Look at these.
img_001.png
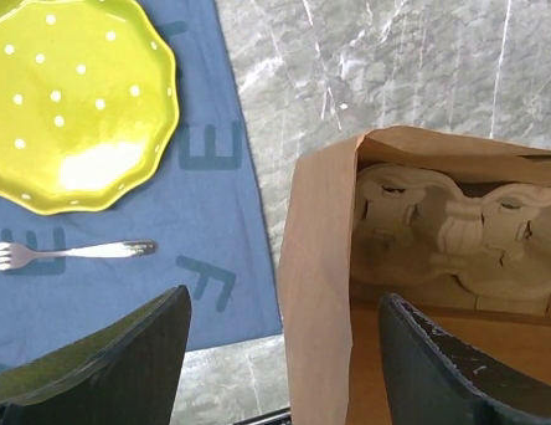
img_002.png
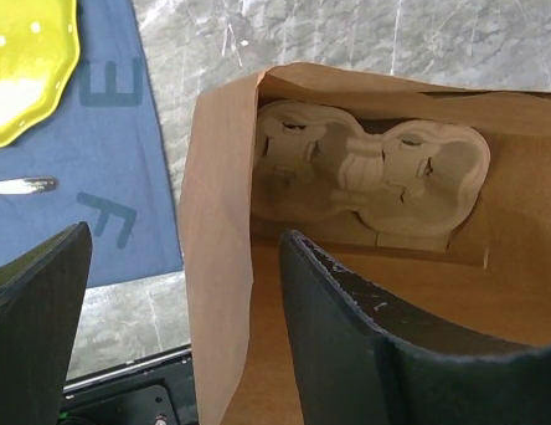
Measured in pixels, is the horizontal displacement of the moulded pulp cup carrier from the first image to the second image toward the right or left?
left

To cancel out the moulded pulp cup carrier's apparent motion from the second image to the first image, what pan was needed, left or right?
right

